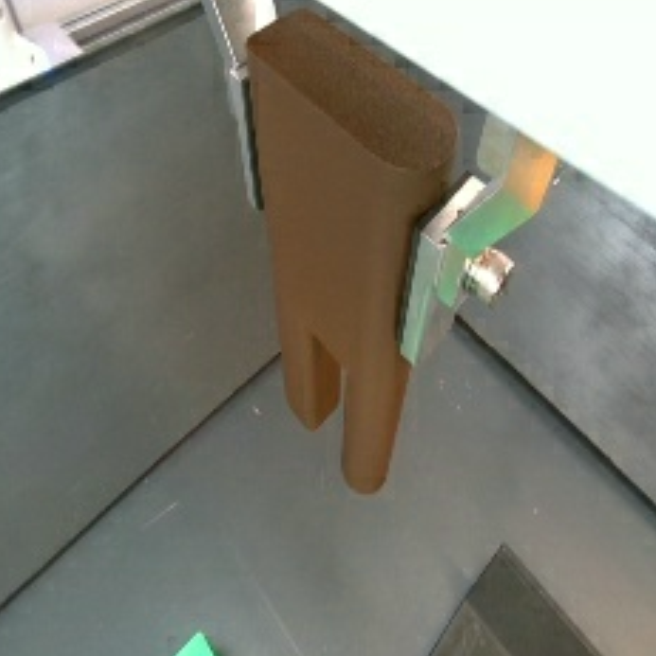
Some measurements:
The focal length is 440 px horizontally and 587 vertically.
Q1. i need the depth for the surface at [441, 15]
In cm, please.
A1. Approximately 7.7 cm

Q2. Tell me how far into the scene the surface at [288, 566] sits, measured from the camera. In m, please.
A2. Approximately 0.316 m

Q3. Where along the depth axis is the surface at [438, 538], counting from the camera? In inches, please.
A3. Approximately 13.0 in

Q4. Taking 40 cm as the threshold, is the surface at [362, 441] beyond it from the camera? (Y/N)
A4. N

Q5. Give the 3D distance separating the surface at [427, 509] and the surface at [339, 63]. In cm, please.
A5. Approximately 28.2 cm

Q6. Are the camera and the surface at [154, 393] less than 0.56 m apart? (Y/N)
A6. Y

